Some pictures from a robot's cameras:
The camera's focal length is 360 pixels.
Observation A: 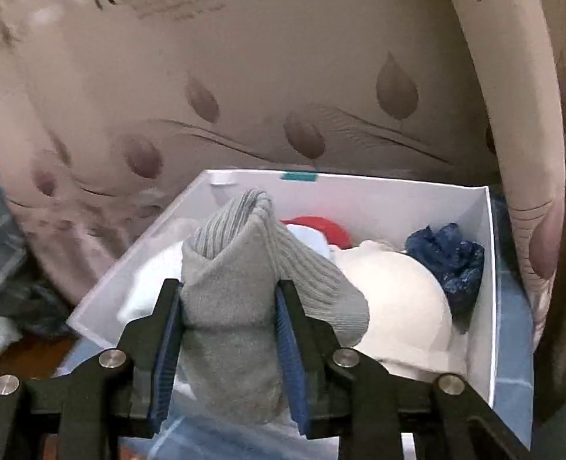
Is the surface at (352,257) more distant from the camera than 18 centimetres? yes
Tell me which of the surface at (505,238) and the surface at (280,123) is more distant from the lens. surface at (280,123)
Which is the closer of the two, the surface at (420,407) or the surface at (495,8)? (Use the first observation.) surface at (420,407)
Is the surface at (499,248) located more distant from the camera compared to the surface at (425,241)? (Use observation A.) yes
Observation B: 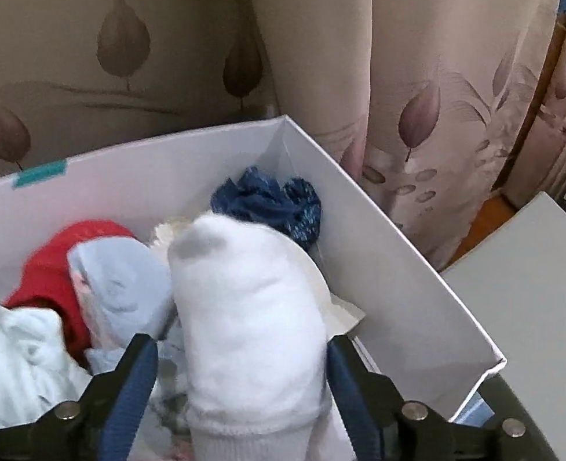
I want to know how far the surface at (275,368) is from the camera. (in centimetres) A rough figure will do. 10
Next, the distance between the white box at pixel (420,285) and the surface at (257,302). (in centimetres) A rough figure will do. 10
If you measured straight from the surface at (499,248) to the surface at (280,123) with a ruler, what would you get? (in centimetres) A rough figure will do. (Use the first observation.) 34
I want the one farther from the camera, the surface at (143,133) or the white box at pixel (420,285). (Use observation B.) surface at (143,133)
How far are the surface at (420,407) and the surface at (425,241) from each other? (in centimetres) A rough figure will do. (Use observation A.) 24
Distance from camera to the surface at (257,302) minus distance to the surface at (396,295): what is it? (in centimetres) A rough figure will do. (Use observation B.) -8
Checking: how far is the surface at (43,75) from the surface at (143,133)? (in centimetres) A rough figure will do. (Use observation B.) 13
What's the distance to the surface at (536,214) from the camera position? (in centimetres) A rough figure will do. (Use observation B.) 50
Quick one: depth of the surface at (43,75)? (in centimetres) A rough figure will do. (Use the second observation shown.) 25
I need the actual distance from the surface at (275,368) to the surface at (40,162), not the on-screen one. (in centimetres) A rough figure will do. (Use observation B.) 35
